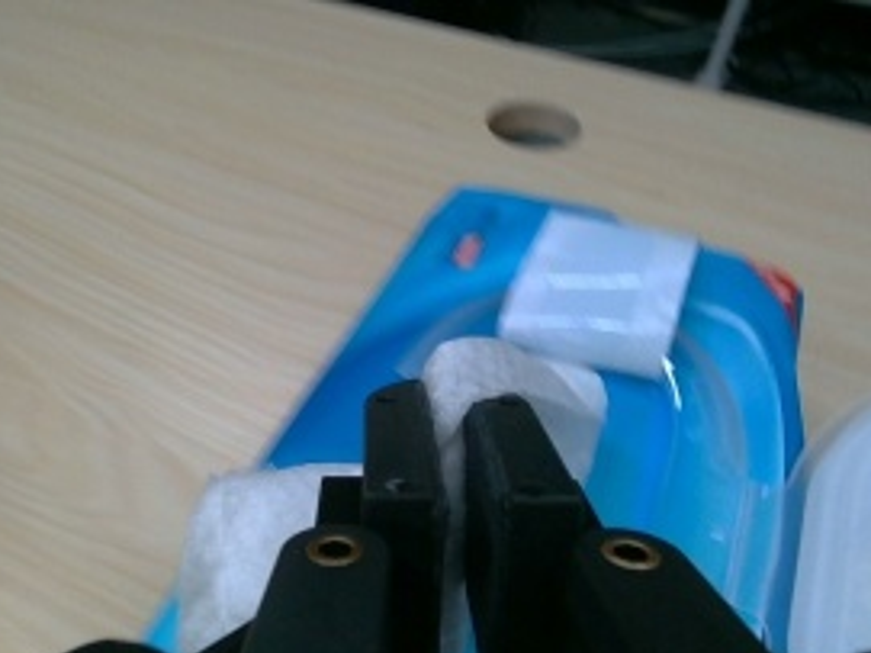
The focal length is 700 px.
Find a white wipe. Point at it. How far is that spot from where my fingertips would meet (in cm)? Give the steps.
Where the fingertips would meet: at (427, 426), depth ≈ 11.2 cm
White wipe: at (596, 287), depth ≈ 16.7 cm
Forward = object depth − fingertip depth = 16.7 − 11.2 = 5.5 cm
Right of the fingertips ≈ 4.5 cm
Down from the fingertips ≈ -3.0 cm
Straight-line distance = √(forward² + right² + down²) = √(5.5² + 4.5² + (-3.0)²) = 7.7 cm
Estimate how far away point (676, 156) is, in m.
0.349
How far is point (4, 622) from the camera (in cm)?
19.6
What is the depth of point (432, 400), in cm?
10.5
